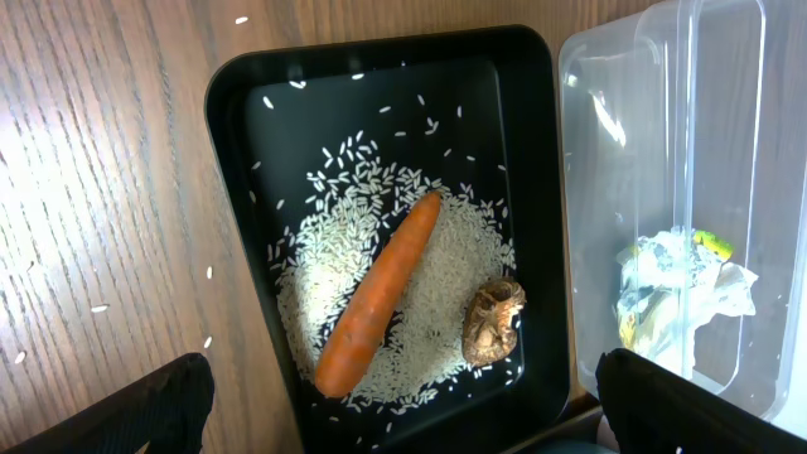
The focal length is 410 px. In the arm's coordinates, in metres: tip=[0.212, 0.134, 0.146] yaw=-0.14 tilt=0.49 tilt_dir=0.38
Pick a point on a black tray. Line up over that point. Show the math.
Black tray: at (240, 151)
Going straight down, the gripper lands at: (289, 233)
Error right in the image ≈ -0.023 m
Error up in the image ≈ 0.045 m
Image right, in the arm's axes = (cos(yaw), sin(yaw)) = (cos(-0.14), sin(-0.14)) = (0.990, -0.140)
Image up, in the arm's axes = (-sin(yaw), cos(yaw)) = (0.140, 0.990)
Move = error right * image right + error up * image up = -0.023 * (0.990, -0.140) + 0.045 * (0.140, 0.990) = (-0.016, 0.048) m
Target = tip + move = (0.212, 0.134) + (-0.016, 0.048) = (0.196, 0.182) m
Distance to move = sqrt((-0.016)^2 + 0.048^2) = 0.051 m
Already lined up (within 0.02 m)? 0.051 >= 0.02, so no
